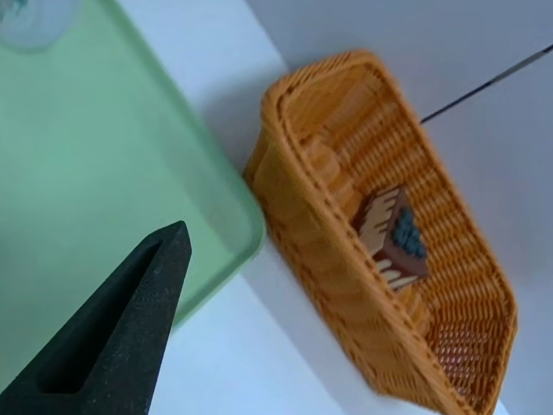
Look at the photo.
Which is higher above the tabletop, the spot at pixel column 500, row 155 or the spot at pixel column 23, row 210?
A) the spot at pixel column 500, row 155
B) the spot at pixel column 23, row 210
A)

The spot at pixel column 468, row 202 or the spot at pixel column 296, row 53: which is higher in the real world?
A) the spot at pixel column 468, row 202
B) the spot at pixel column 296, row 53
A)

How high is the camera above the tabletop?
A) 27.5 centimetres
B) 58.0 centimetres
A)

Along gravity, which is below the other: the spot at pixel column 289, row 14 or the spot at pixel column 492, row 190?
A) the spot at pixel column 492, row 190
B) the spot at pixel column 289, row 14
B)

